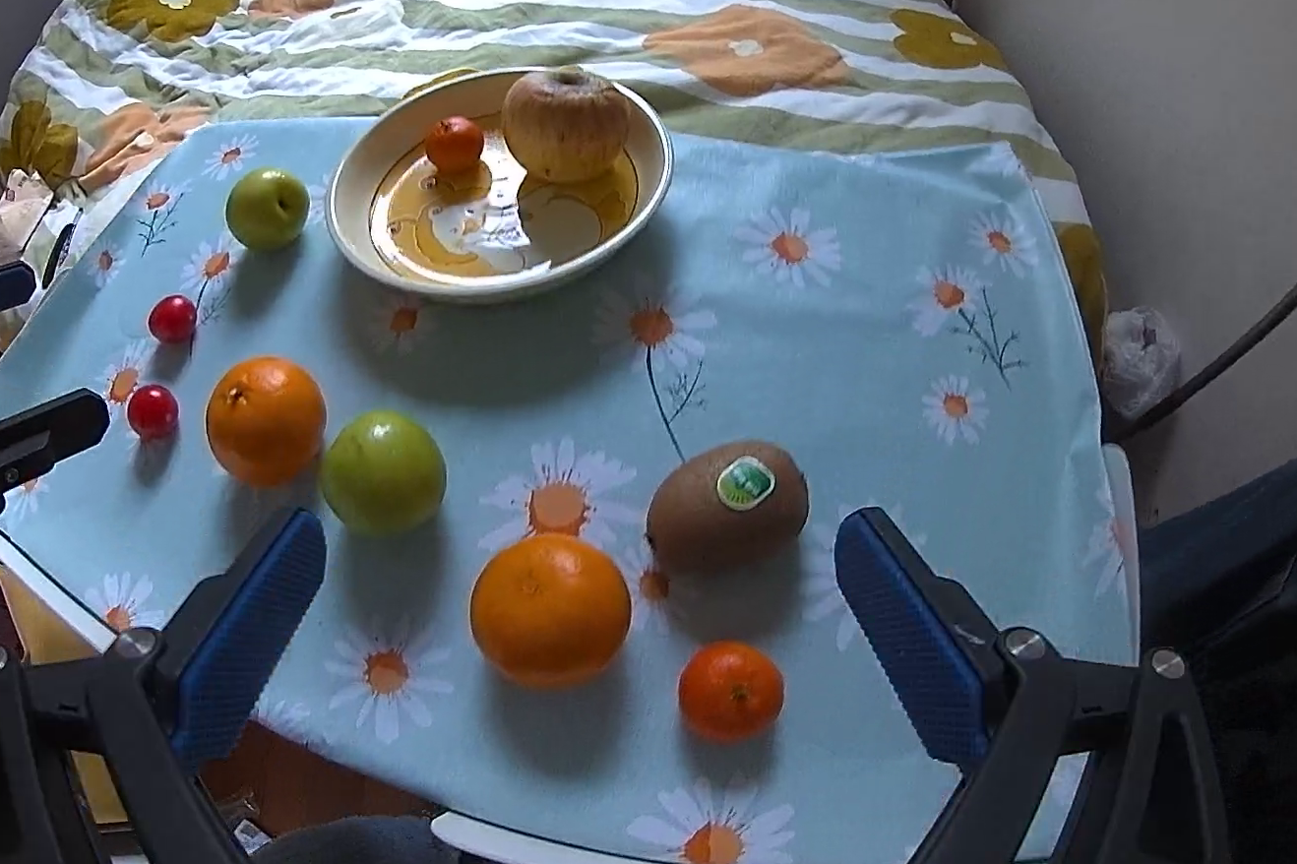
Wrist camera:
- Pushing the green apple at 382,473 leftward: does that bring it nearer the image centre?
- No.
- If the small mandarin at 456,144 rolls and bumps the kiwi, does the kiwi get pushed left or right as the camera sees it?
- Right.
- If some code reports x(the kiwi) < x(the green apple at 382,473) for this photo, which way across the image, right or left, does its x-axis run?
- Left.
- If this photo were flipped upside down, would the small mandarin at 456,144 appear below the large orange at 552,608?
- Yes.
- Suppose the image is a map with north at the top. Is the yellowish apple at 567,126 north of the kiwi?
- Yes.
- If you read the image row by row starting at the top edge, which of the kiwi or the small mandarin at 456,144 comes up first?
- The small mandarin.
